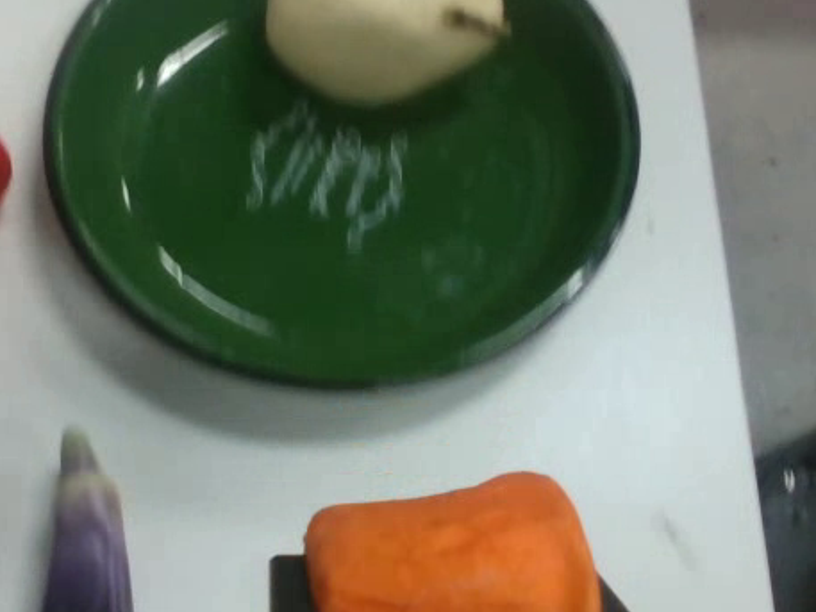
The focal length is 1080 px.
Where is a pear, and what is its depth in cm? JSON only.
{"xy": [366, 47], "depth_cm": 40.1}
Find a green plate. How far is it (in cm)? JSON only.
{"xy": [311, 239], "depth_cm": 42.3}
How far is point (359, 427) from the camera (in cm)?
39.9
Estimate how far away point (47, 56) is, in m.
0.45
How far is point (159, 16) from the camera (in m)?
0.44
